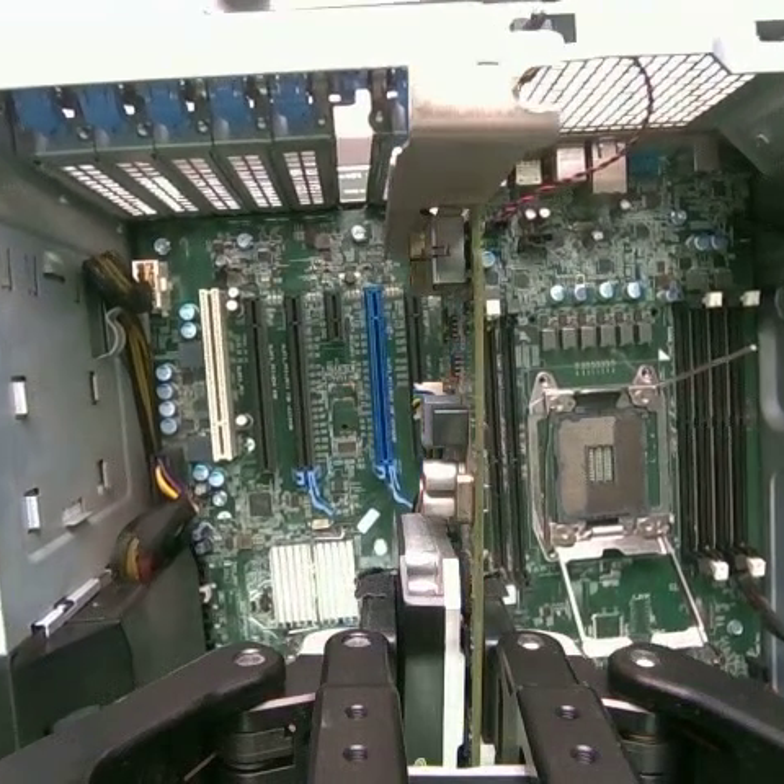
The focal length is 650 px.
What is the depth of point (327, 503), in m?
0.34
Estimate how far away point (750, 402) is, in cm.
35.0
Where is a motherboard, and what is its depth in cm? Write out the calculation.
Position in the image: (298, 342)
Edge pixels: (161, 420), (755, 411)
Size in pixels = sqrt((755 - 161)**2 + (420 - 411)**2) = 594 px
Real size ~ 31.8 cm
Depth = focal length * real size / size in pixels = 650 * 31.8 / 594 = 34.8 cm
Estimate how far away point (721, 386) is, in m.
0.35
